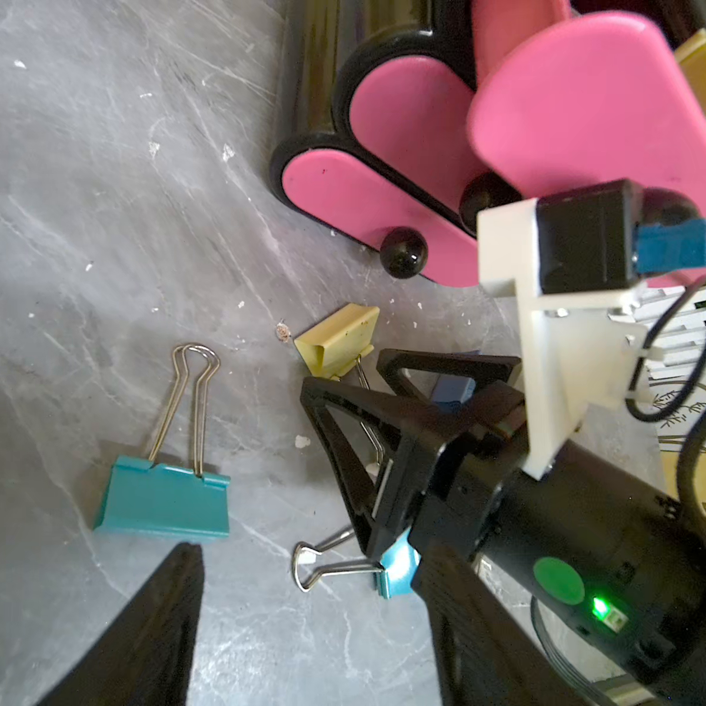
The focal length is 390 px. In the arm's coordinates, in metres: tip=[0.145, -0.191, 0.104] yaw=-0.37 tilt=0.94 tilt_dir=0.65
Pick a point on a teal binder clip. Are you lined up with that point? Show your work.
Teal binder clip: at (161, 501)
Spot straight below the gripper: (186, 525)
Offset right in the picture ~ -0.010 m
Offset up in the picture ~ 0.009 m
Picture right, in the arm's axes = (cos(yaw), sin(yaw)) = (cos(-0.37), sin(-0.37)) = (0.932, -0.362)
Picture up, in the arm's axes = (-sin(yaw), cos(yaw)) = (0.362, 0.932)
Move = offset right * picture right + offset up * picture up = -0.010 * (0.932, -0.362) + 0.009 * (0.362, 0.932) = (-0.006, 0.012) m
Goal = tip + move = (0.145, -0.191) + (-0.006, 0.012) = (0.139, -0.179) m
Distance to move = sqrt((-0.006)**2 + 0.012**2) = 0.013 m
Lined up (within 0.02 m)? 0.013 < 0.02, so yes
